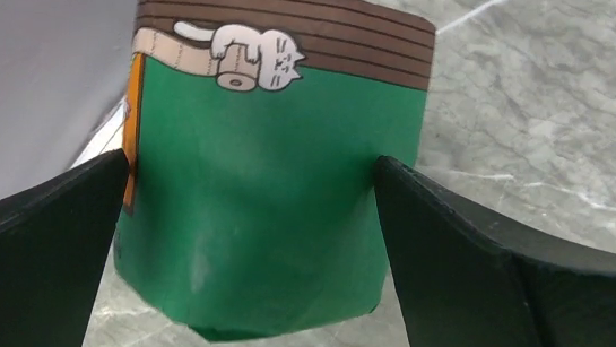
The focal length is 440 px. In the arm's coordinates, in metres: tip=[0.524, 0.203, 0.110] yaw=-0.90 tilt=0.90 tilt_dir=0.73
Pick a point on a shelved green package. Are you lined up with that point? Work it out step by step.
Shelved green package: at (269, 92)
Where the gripper would land if it went straight down: (248, 163)
Offset right in the image: about 0.009 m
Offset up in the image: about 0.022 m
Image right, in the arm's axes = (cos(yaw), sin(yaw)) = (cos(-0.90), sin(-0.90)) = (0.622, -0.783)
Image up, in the arm's axes = (-sin(yaw), cos(yaw)) = (0.783, 0.622)
Move = offset right * image right + offset up * image up = 0.009 * (0.622, -0.783) + 0.022 * (0.783, 0.622) = (0.023, 0.007) m
New position = tip + move = (0.524, 0.203) + (0.023, 0.007) = (0.547, 0.210) m
Distance to move = sqrt(0.023^2 + 0.007^2) = 0.024 m
Lined up (within 0.02 m)? 0.024 >= 0.02, so no
